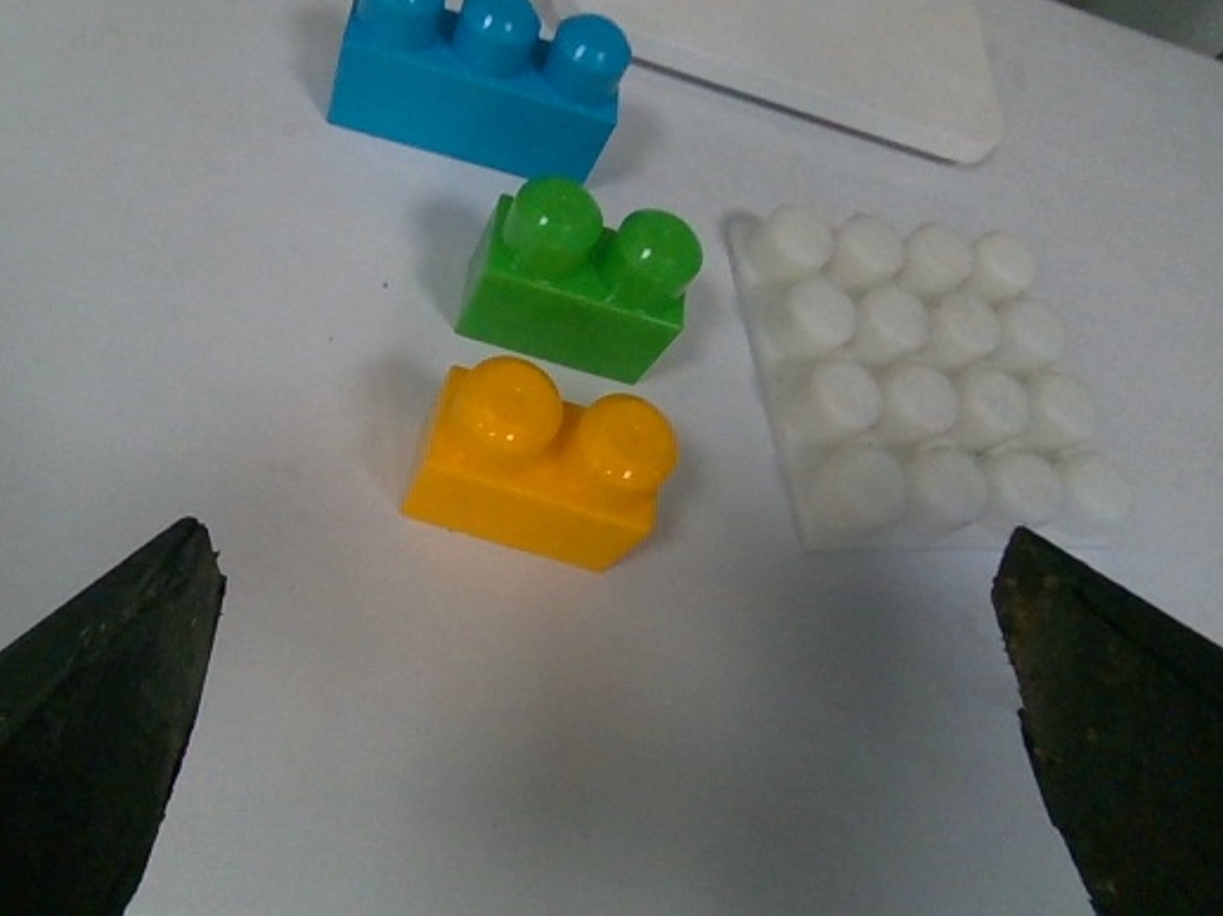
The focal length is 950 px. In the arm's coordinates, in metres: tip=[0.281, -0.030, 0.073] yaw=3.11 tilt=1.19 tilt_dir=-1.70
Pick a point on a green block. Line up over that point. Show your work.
Green block: pixel (576, 292)
Where the gripper would land: (372, 856)
Offset right in the picture ≈ 0.037 m
Offset up in the picture ≈ 0.145 m
Picture right, in the arm's axes = (cos(yaw), sin(yaw)) = (cos(3.11), sin(3.11)) = (-1.000, 0.032)
Picture up, in the arm's axes = (-sin(yaw), cos(yaw)) = (-0.032, -1.000)
Move = offset right × picture right + offset up × picture up = 0.037 × (-1.000, 0.032) + 0.145 × (-0.032, -1.000) = (-0.042, -0.144) m
Target = tip + move = (0.281, -0.030) + (-0.042, -0.144) = (0.239, -0.174) m
Length of the move = √((-0.042)² + (-0.144)²) = 0.150 m
Already lined up (within 0.02 m)? 0.150 ≥ 0.02, so no
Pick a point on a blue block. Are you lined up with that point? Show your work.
Blue block: pixel (467, 84)
Where the gripper would land: (372, 856)
Offset right in the picture ≈ -0.001 m
Offset up in the picture ≈ 0.220 m
Picture right, in the arm's axes = (cos(yaw), sin(yaw)) = (cos(3.11), sin(3.11)) = (-1.000, 0.032)
Picture up, in the arm's axes = (-sin(yaw), cos(yaw)) = (-0.032, -1.000)
Move = offset right × picture right + offset up × picture up = -0.001 × (-1.000, 0.032) + 0.220 × (-0.032, -1.000) = (-0.006, -0.220) m
Target = tip + move = (0.281, -0.030) + (-0.006, -0.220) = (0.275, -0.250) m
Length of the move = √((-0.006)² + (-0.220)²) = 0.220 m
Lined up (within 0.02 m)? 0.220 ≥ 0.02, so no
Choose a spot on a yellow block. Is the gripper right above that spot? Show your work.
Yellow block: pixel (523, 469)
Where the gripper would land: (372, 856)
Offset right in the picture ≈ 0.023 m
Offset up in the picture ≈ 0.082 m
Picture right, in the arm's axes = (cos(yaw), sin(yaw)) = (cos(3.11), sin(3.11)) = (-1.000, 0.032)
Picture up, in the arm's axes = (-sin(yaw), cos(yaw)) = (-0.032, -1.000)
Move = offset right × picture right + offset up × picture up = 0.023 × (-1.000, 0.032) + 0.082 × (-0.032, -1.000) = (-0.026, -0.081) m
Target = tip + move = (0.281, -0.030) + (-0.026, -0.081) = (0.255, -0.111) m
Length of the move = √((-0.026)² + (-0.081)²) = 0.085 m
Lined up (within 0.02 m)? 0.085 ≥ 0.02, so no
